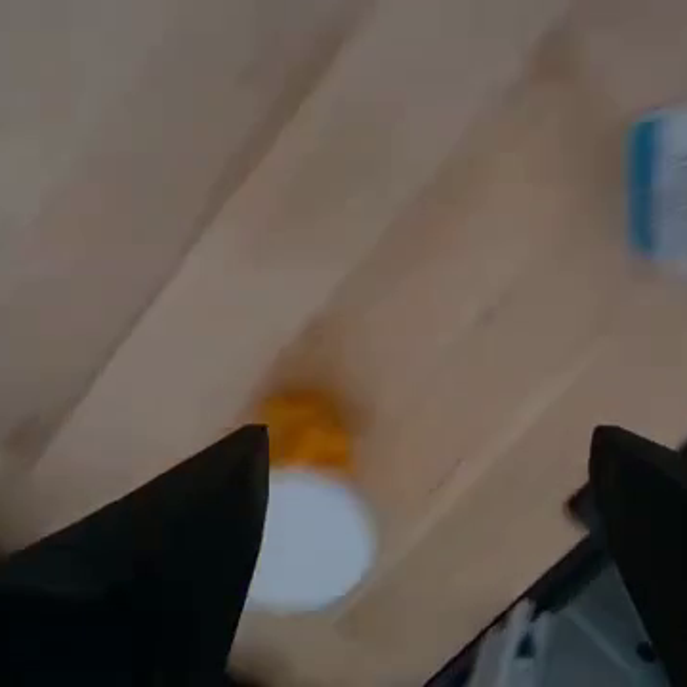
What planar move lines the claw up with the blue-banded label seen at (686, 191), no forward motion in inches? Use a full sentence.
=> In the plane perpendicular to the gripper's axis, the tool must move to align with the blue-banded label seen at (686, 191) by 3.0 inches right and 1.5 inches up.
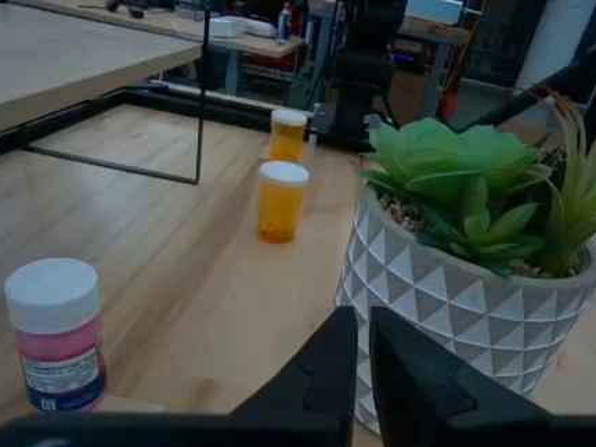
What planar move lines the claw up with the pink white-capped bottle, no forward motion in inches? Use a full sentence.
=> In the plane perpendicular to the gripper's axis, the tool must move to align with the pink white-capped bottle by 5.3 inches left and 2.0 inches down.
